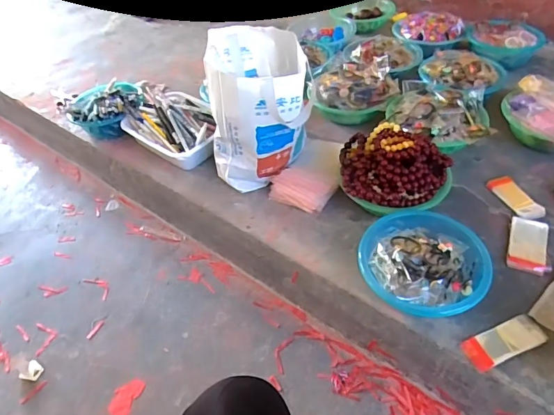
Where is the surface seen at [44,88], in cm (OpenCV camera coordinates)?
(-83.5, -42.7, 153.4)

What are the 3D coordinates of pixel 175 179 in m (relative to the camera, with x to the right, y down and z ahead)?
(-0.262, -0.073, 1.104)

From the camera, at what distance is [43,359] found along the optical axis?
3.201 feet

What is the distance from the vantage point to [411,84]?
116.3 centimetres

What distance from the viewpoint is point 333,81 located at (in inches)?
46.45

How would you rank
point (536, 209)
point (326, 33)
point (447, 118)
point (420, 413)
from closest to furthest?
point (420, 413), point (536, 209), point (447, 118), point (326, 33)

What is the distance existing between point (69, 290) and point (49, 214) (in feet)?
1.112

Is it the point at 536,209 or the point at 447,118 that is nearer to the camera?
the point at 536,209

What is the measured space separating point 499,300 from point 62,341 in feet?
3.131

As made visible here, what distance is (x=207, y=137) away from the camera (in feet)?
3.551

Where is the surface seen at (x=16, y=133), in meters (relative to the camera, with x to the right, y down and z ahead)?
(-1.015, -0.289, 1.660)

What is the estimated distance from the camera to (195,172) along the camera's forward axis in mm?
1116

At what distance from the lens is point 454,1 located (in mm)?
1607

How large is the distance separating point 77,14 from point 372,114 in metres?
1.727

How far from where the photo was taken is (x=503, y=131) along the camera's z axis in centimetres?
112.1

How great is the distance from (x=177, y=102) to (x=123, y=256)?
44.9cm

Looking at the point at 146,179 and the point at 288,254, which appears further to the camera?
the point at 146,179

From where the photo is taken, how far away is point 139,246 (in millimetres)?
1202

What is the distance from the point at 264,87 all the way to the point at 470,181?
21.86 inches

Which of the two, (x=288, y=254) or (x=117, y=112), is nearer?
(x=288, y=254)

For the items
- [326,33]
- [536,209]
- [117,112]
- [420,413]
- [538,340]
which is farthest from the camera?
[326,33]

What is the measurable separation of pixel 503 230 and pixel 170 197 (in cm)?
78.4

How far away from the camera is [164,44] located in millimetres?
1682
